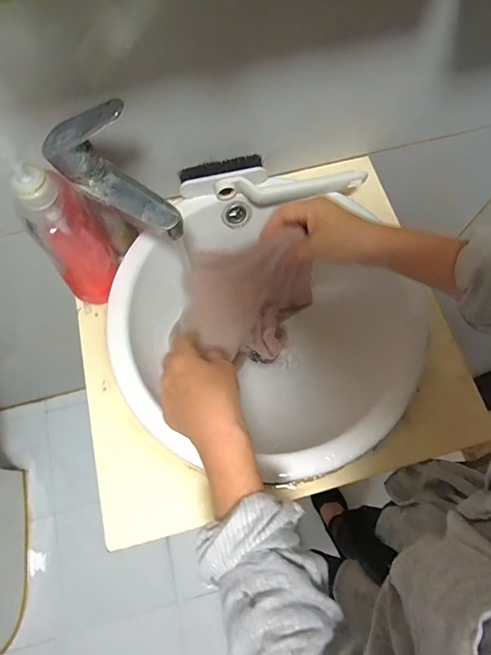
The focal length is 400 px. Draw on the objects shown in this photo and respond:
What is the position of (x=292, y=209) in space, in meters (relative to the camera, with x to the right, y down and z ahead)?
(0.047, -0.119, 0.402)

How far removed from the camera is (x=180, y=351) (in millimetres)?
367

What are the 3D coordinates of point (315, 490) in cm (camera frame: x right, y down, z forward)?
(7.7, 18.0, 44.3)

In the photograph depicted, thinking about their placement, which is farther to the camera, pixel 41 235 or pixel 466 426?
pixel 466 426

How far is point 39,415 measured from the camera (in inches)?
50.52

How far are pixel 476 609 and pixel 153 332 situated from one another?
1.348 feet

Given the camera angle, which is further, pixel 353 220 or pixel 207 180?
pixel 207 180

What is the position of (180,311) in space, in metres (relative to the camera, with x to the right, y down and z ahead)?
(-0.085, -0.021, 0.526)

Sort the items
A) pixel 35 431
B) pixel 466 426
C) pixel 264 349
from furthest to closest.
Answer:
pixel 35 431 > pixel 264 349 > pixel 466 426

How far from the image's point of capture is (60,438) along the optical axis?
129.9 cm

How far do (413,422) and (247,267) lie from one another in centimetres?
26.5

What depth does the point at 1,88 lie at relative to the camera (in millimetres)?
373

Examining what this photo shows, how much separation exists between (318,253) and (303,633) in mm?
303

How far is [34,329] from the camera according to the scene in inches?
47.27

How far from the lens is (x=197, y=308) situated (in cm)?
51.9

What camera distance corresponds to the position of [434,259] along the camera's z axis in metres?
0.36

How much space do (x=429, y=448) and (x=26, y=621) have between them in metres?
1.26

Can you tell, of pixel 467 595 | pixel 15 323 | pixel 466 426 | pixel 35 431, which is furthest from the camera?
pixel 35 431

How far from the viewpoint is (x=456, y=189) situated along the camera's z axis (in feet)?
2.29

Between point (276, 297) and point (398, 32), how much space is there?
13.74 inches

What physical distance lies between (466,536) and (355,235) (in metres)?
0.26

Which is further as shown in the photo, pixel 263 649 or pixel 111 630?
pixel 111 630

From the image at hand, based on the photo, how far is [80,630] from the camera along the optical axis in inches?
44.96
